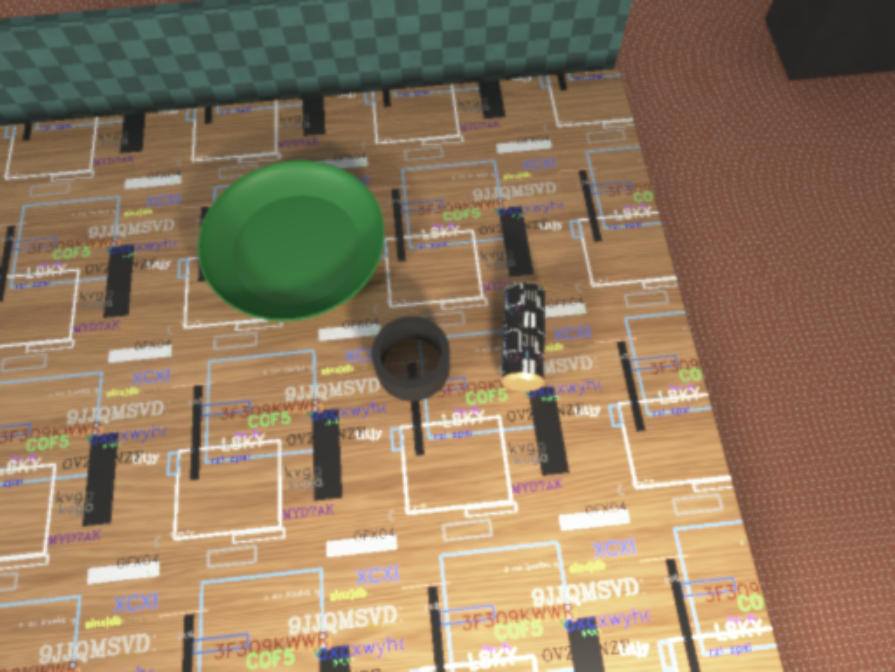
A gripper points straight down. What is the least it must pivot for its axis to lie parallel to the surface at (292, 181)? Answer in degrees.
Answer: around 56°
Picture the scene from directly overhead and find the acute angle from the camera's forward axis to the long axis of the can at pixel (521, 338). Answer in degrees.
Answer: around 6°
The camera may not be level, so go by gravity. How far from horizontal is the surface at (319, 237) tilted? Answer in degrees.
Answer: around 0°
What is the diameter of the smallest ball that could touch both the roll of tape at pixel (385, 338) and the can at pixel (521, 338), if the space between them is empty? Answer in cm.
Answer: around 6.5cm
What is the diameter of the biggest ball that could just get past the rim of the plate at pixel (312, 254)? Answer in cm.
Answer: around 24.7cm
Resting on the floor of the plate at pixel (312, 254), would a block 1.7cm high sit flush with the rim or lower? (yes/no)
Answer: yes
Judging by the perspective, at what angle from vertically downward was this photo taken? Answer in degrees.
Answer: around 24°
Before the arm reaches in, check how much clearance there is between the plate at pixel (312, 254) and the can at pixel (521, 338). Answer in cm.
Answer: around 17.1cm
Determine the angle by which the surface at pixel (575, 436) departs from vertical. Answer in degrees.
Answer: around 90°
